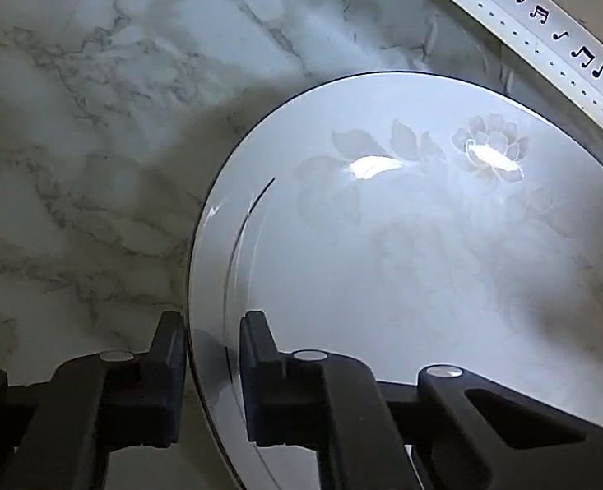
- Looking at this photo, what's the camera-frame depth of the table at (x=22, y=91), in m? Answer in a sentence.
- Seen from the camera, the table at (x=22, y=91) lies at a depth of 0.216 metres.
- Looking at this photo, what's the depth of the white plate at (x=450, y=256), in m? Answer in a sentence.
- Seen from the camera, the white plate at (x=450, y=256) lies at a depth of 0.239 metres.
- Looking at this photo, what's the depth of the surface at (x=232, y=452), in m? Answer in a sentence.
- Seen from the camera, the surface at (x=232, y=452) lies at a depth of 0.143 metres.
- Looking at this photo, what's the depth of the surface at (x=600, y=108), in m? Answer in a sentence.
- Seen from the camera, the surface at (x=600, y=108) lies at a depth of 0.236 metres.
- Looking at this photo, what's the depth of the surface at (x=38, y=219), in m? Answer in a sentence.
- Seen from the camera, the surface at (x=38, y=219) lies at a depth of 0.194 metres.
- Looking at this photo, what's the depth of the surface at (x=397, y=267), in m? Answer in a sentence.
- Seen from the camera, the surface at (x=397, y=267) lies at a depth of 0.228 metres.
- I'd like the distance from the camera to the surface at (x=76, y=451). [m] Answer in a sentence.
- From where the picture was taken, the surface at (x=76, y=451) is about 0.070 metres away.
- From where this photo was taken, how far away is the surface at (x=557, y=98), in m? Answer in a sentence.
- The depth at the surface at (x=557, y=98) is 0.241 metres.
